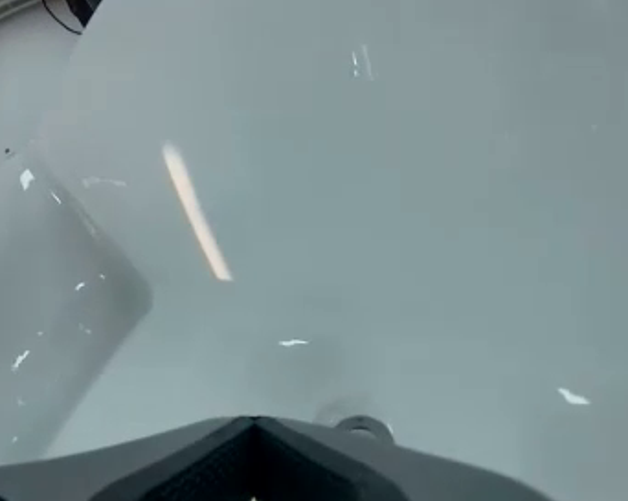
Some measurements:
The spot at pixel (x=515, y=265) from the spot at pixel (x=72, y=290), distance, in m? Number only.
0.613

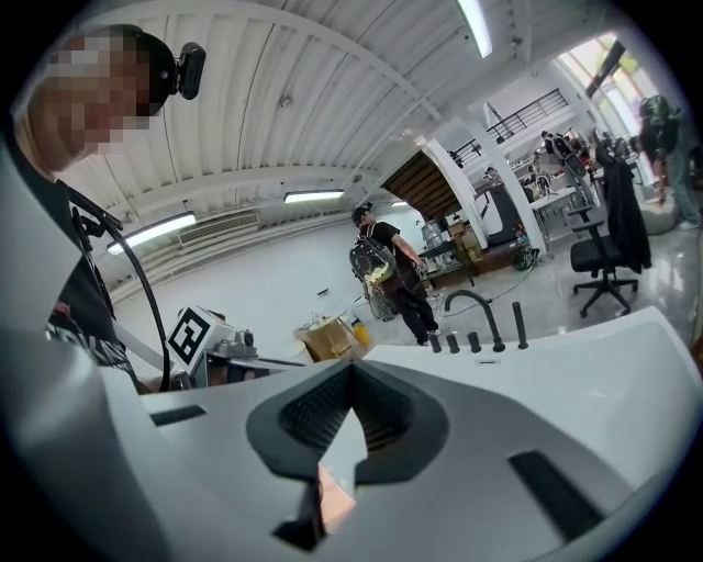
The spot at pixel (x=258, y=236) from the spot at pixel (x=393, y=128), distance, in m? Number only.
2.501

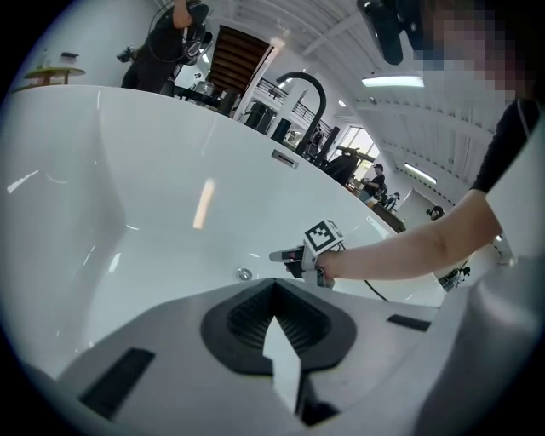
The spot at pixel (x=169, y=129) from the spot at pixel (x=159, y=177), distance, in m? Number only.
0.144

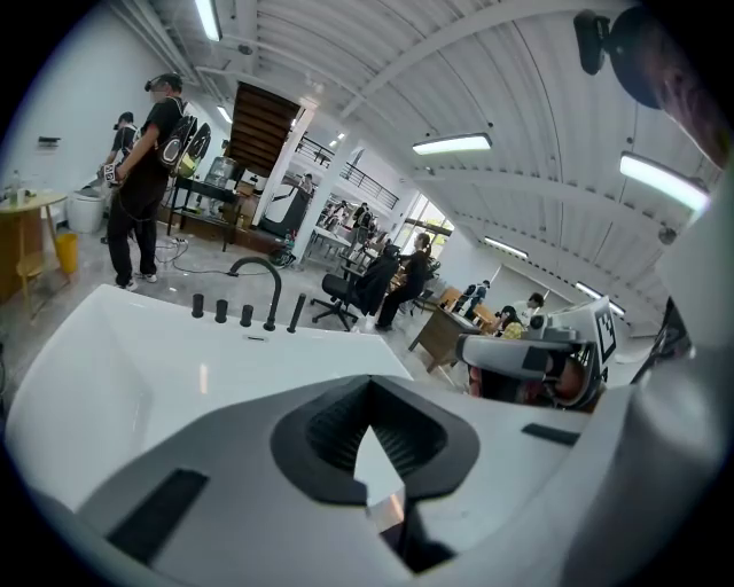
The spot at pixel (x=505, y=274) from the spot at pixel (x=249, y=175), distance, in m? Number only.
6.207

